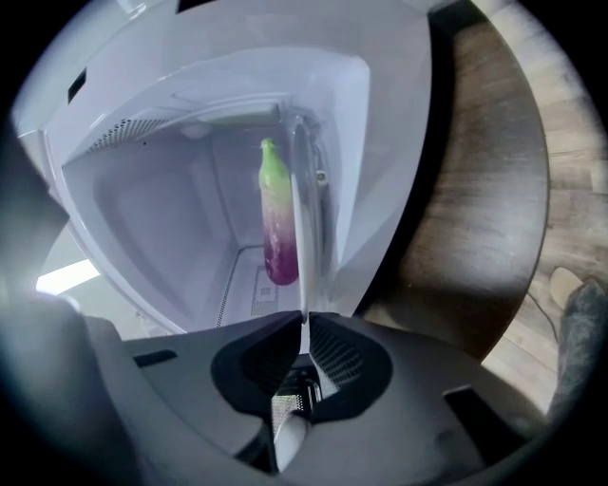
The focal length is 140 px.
Now determine: the spot at <235, 162> or the spot at <191, 217>, which is farther from the camera? Answer in a sentence. The spot at <235, 162> is more distant.
Determine the distance from the spot at <235, 162> to the spot at <369, 187>. In m, please. Answer in a sentence. The distance is about 0.291 m.
How distant is the spot at <256, 310> from the spot at <223, 300> in m? Answer in a sentence. My estimate is 0.068 m.
